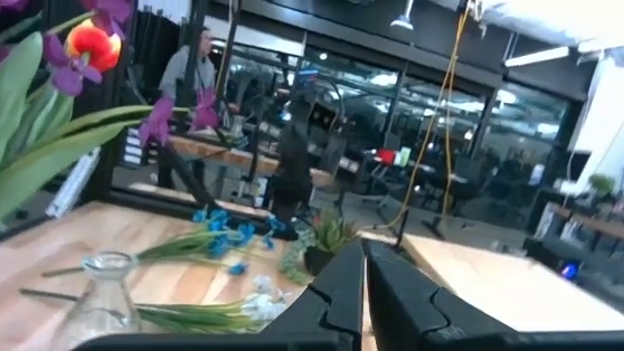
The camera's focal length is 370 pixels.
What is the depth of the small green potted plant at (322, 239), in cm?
63.0
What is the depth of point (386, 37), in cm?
404.1
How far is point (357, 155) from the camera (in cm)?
60.7
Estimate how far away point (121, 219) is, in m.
0.642
